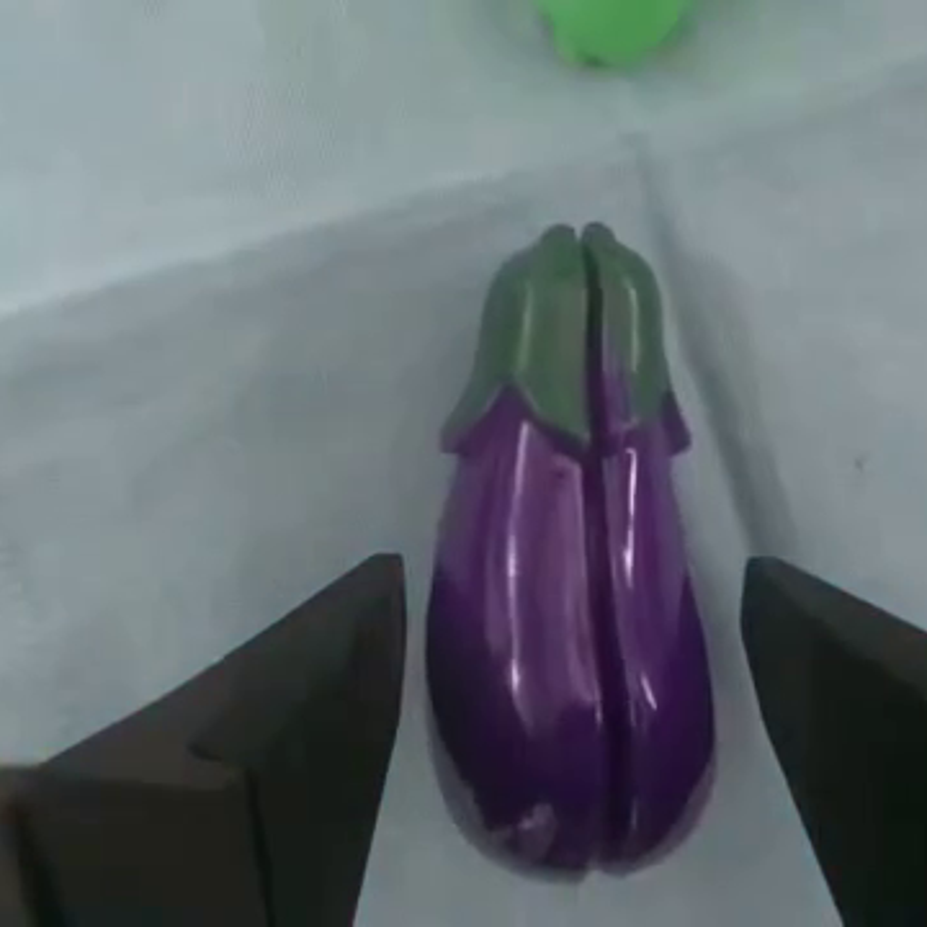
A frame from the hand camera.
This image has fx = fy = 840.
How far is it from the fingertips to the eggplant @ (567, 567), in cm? 2.1 cm
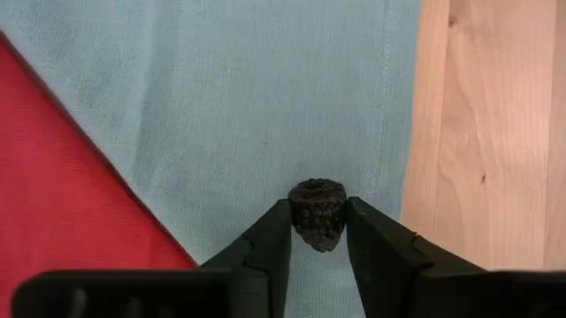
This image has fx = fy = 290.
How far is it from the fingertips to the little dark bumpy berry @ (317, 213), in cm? 1.3 cm
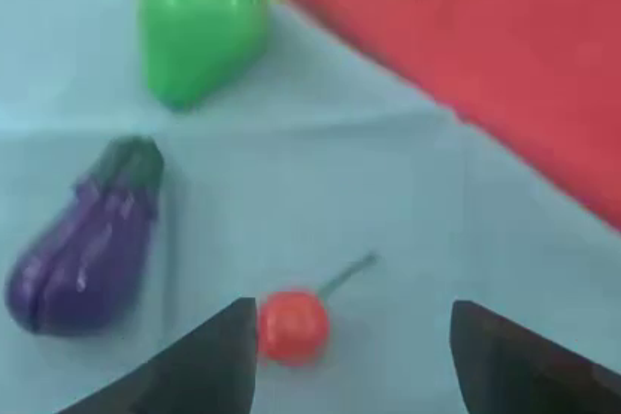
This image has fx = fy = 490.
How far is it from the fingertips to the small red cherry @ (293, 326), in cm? 4.4 cm
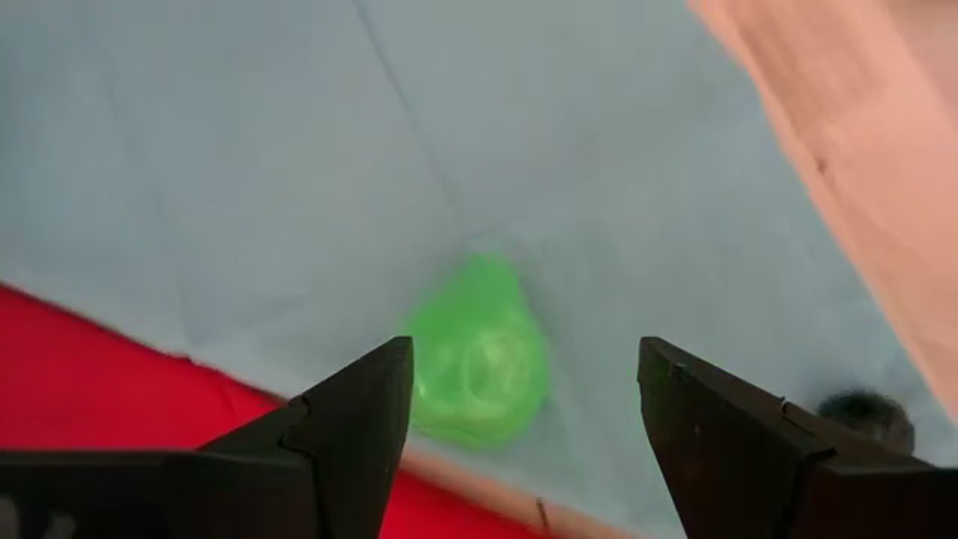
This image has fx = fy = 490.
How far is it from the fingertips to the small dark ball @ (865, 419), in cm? 11.6 cm
